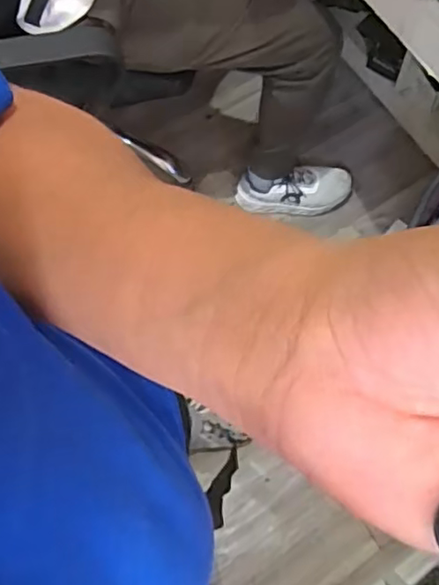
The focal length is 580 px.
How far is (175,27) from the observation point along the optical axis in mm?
916

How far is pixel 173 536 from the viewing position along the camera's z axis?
0.962 feet

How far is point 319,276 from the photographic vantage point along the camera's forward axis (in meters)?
0.140

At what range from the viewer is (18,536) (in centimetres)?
19.7

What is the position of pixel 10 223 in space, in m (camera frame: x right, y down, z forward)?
(-0.084, -0.030, 0.244)

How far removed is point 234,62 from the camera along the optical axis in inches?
38.76

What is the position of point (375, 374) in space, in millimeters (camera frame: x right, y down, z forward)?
(36, 18, 133)

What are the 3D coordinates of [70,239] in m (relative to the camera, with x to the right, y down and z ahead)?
(-0.053, -0.021, 0.216)

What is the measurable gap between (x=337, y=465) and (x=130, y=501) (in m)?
0.142

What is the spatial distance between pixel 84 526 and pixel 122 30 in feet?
2.867

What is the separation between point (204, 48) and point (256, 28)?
9.7cm

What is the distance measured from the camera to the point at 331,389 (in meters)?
0.139

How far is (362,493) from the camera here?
0.143 m

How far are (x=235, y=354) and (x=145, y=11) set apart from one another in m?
0.888

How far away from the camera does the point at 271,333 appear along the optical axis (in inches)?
5.82

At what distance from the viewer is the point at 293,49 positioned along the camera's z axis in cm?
97.0
